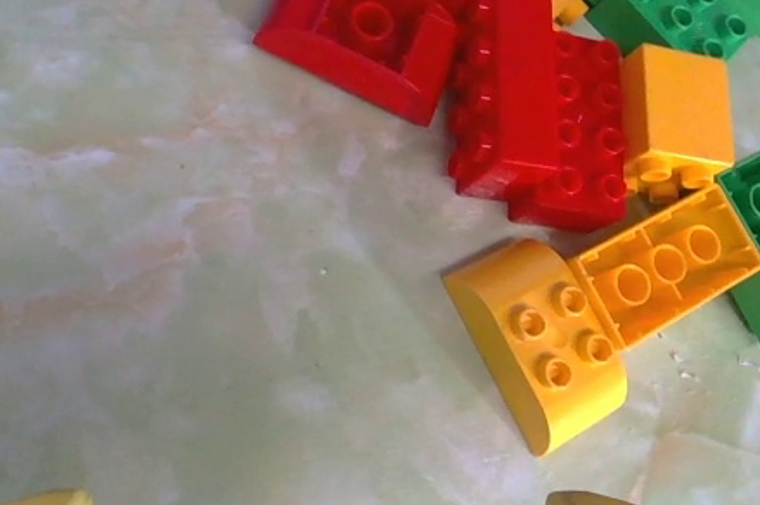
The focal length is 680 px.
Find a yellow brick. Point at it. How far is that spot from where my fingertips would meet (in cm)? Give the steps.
Where the fingertips would meet: pixel (317, 483), depth ≈ 9.5 cm
Yellow brick: pixel (523, 306), depth ≈ 20.1 cm
Ahead = object depth - fingertip depth = 20.1 - 9.5 = 10.6 cm
Right of the fingertips ≈ 6.2 cm
Down from the fingertips ≈ -1.9 cm
Distance = √(ahead² + right² + down²) = √(10.6² + 6.2² + (-1.9)²) = 12.4 cm
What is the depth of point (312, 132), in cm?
22.2
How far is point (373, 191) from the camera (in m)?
0.222
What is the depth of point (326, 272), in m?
0.212
